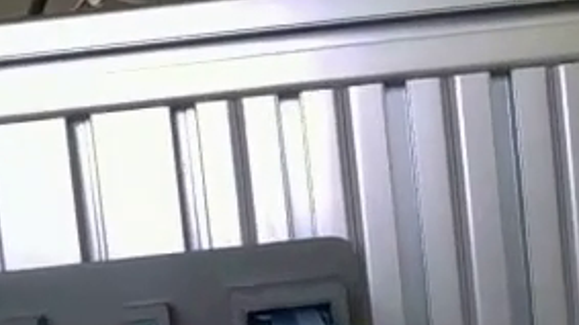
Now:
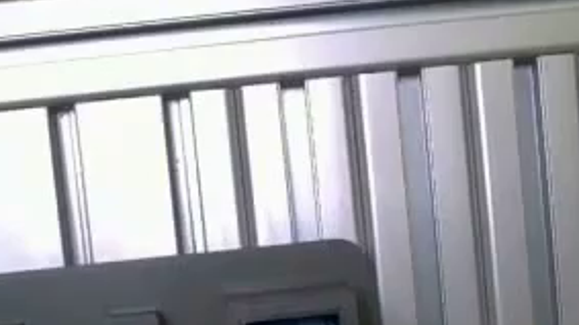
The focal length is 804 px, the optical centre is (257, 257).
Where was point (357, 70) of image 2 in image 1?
[347, 83]
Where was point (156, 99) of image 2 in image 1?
[164, 109]
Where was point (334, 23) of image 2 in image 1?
[325, 40]
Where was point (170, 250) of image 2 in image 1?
[178, 246]
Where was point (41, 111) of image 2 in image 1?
[60, 121]
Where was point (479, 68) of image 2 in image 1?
[459, 80]
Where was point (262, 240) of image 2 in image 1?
[262, 237]
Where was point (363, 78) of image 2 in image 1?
[352, 90]
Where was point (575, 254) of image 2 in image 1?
[548, 248]
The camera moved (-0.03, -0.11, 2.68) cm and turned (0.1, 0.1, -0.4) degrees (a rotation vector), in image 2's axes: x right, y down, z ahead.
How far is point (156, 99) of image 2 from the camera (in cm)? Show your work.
Same point in image 1: (164, 109)
Lens distortion: small
Without the rotation = (164, 109) rotated by (-0.1, -0.1, 0.4) degrees = (164, 110)
Disparity in y = 110 − 99 = 11 px
Pixels from centre = 110 − 257 = -147 px
Depth = (focal length × move down − pixels from centre × move ahead) / disparity = (804 × (-0.11) − (-147) × 2.68) / 11 = (-88.44 − (-393.96)) / 11 = 305.52 / 11 = 27.8 cm
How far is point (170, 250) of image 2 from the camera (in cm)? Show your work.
Same point in image 1: (178, 246)
Lens distortion: small
Without the rotation = (178, 246) rotated by (-0.1, -0.1, 0.4) degrees = (177, 247)
Disparity in x = 177 − 170 = 7 px, too small to triangulate
Estimated depth ≈ 27.4 cm
